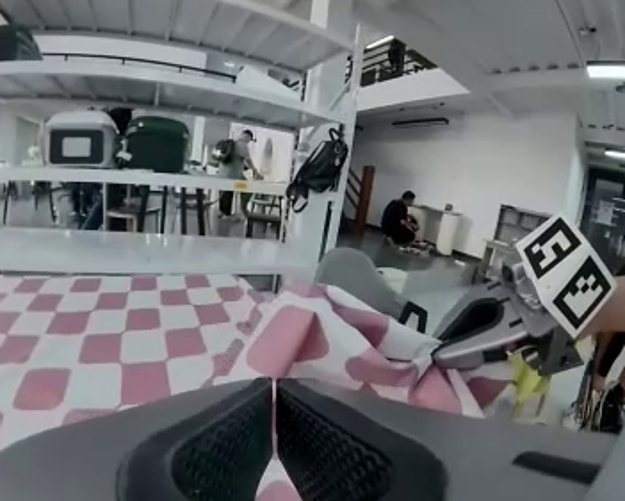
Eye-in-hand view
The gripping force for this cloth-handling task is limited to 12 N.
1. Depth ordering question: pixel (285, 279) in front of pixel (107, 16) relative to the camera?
No
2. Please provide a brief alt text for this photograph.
A gripper holds part of a checkered cloth in a workshop-like room with white shelving and people in the background.
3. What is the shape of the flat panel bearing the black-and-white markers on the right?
Rectangular.
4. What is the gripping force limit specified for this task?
12 N.
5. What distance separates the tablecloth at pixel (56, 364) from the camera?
About 0.9 ft from the camera.
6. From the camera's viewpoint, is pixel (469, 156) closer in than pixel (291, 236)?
No
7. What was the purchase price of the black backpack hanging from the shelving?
The purchase price of the backpack cannot be determined from the photograph.
